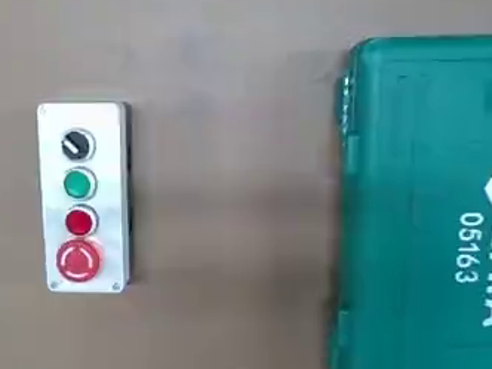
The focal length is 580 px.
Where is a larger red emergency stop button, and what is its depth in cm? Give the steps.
Pixel: (77, 258)
Endpoints: (57, 260), (100, 260)
Size in pixels = 100 - 57 = 43 px
Actual size ≈ 3.8 cm
Depth = focal length * actual size / size in pixels = 580 * 3.8 / 43 = 51.3 cm
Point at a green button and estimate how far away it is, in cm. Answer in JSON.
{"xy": [77, 184], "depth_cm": 49.4}
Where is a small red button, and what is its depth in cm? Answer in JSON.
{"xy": [80, 218], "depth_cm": 50.0}
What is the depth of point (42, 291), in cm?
59.9
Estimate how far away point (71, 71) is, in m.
0.55
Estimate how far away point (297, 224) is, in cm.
56.3
